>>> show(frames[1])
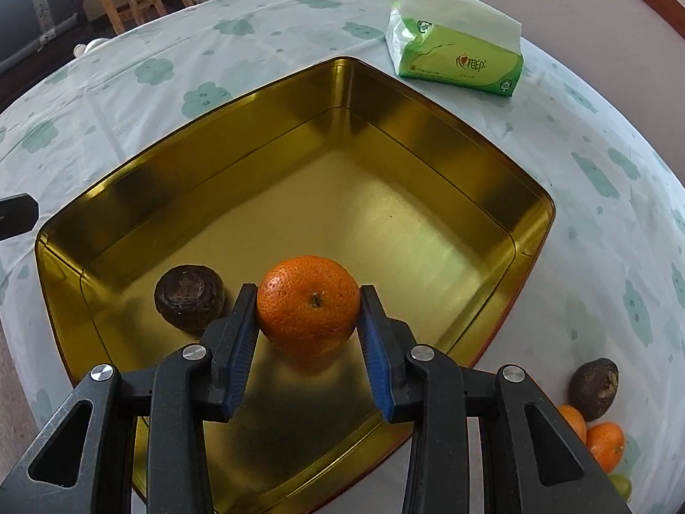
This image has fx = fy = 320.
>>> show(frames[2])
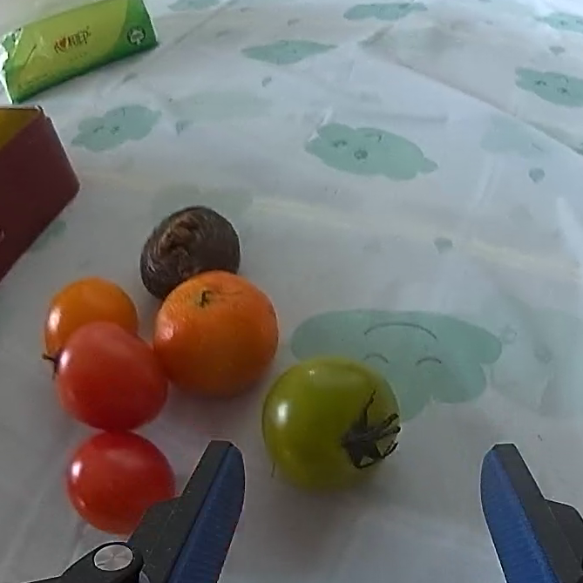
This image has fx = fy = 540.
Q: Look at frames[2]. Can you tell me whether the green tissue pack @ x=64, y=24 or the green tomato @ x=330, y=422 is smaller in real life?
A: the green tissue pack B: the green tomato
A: B
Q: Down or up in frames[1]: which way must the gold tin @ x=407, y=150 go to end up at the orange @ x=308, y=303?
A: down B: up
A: A
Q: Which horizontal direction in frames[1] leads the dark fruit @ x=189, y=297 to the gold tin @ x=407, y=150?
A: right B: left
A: A
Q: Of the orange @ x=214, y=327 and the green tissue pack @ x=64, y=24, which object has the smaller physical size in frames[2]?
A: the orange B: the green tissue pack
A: A
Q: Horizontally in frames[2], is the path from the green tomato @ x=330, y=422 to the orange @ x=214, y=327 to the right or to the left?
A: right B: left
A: B
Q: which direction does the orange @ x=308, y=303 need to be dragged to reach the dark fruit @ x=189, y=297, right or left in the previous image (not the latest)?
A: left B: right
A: A
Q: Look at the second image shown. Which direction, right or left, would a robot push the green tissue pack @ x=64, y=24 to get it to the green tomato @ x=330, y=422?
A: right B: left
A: A
